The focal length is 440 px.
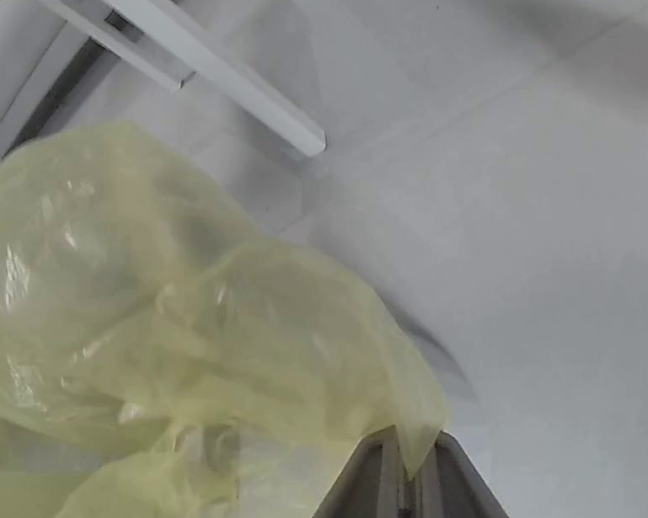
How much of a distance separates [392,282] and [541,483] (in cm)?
19.2

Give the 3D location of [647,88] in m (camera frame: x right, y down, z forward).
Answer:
(0.245, -0.127, 0.260)

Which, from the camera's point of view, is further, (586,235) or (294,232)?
(294,232)

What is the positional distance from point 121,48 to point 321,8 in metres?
0.401

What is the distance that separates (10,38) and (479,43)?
1.393m

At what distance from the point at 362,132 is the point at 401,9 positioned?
0.597 ft

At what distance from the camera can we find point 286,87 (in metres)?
0.576

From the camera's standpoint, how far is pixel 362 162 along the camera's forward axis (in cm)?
43.1

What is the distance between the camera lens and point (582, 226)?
0.272 meters

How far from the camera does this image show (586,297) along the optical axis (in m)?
0.259

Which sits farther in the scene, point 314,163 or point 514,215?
point 314,163

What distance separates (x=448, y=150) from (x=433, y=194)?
0.044 meters

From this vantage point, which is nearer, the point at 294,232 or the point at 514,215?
the point at 514,215

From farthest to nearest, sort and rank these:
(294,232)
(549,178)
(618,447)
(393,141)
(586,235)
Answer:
(294,232), (393,141), (549,178), (586,235), (618,447)

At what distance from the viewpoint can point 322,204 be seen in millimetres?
449

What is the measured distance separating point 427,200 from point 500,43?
175 mm

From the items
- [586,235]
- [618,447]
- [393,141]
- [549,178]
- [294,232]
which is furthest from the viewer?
[294,232]

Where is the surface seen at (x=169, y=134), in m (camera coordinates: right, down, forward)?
(-0.289, -0.222, 0.777)

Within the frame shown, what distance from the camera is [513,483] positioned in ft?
0.841

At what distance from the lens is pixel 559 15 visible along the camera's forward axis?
33.0 cm

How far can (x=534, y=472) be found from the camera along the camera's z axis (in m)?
0.249

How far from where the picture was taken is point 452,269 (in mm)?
332

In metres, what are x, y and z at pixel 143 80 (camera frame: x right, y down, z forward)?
(-0.467, -0.435, 1.027)
